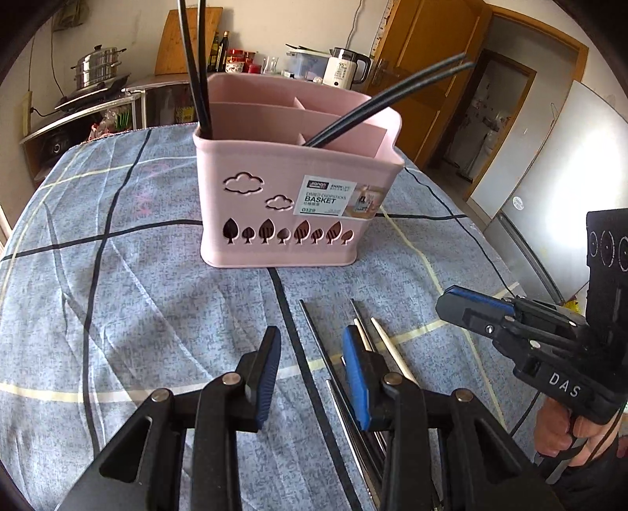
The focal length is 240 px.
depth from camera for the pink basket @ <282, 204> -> around 0.163 meters
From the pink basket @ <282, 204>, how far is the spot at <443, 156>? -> around 3.566 meters
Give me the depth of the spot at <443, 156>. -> around 2.753 meters
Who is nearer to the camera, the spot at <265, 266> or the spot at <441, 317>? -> the spot at <441, 317>
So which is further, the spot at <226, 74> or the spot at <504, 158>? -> the spot at <504, 158>
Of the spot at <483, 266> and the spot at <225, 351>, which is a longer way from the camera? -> the spot at <483, 266>
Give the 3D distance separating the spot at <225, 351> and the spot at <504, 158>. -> around 2.991 meters
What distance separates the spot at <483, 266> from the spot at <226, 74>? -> around 0.390 meters
